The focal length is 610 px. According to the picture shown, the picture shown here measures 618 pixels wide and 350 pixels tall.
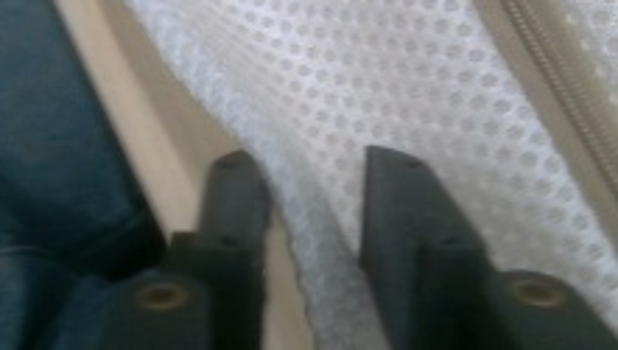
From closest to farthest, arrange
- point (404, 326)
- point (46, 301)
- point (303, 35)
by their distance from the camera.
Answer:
point (404, 326) → point (303, 35) → point (46, 301)

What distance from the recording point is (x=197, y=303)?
70 mm

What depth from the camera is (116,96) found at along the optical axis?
0.457 ft

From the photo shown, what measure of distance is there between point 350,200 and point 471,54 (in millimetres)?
32

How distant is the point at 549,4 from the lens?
0.109 m

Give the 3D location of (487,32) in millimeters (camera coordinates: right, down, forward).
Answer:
(30, -24, 105)

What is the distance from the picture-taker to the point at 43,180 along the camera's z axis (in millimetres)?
235

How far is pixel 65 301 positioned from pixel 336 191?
161mm

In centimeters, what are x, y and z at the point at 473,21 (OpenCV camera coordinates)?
(2.8, -2.6, 10.5)

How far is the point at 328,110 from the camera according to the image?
119 mm

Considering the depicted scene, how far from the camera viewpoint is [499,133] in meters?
0.102

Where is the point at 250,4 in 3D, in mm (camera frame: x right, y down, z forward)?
(-13, -37, 130)

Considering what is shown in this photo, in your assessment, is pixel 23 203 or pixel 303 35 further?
pixel 23 203

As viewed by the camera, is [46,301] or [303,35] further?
[46,301]

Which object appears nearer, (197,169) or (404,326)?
(404,326)

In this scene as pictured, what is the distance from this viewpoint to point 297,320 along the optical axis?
111mm

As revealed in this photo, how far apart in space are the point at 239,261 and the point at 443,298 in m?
0.026

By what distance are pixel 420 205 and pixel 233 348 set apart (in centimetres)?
3.2

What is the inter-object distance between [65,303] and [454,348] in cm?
18.9

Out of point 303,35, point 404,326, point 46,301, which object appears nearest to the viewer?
point 404,326

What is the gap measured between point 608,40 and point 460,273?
5.6 centimetres

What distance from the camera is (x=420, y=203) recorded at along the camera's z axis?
0.087 meters

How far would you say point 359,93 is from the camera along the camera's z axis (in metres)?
0.117
